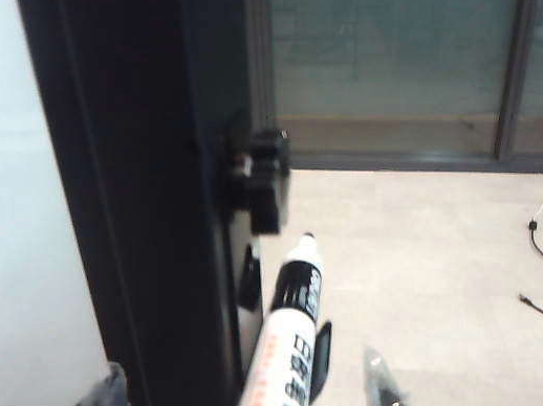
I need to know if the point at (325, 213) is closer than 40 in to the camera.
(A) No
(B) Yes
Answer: A
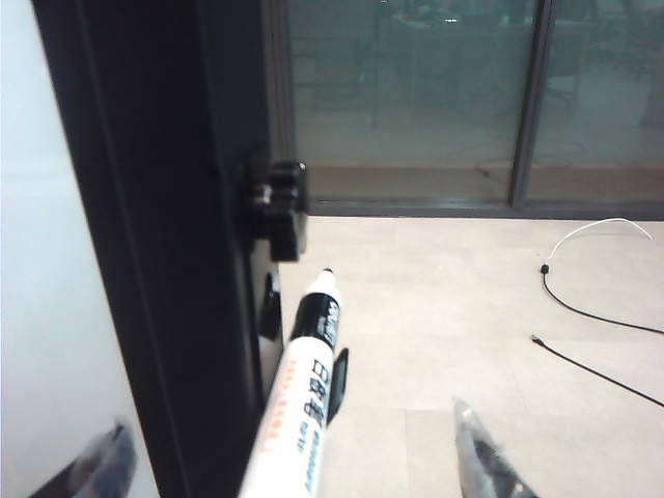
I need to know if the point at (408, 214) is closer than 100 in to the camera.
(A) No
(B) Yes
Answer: B
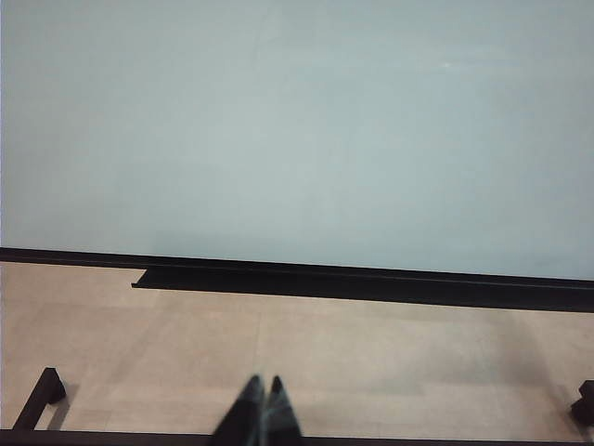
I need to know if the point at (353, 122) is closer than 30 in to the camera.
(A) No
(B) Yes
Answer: B
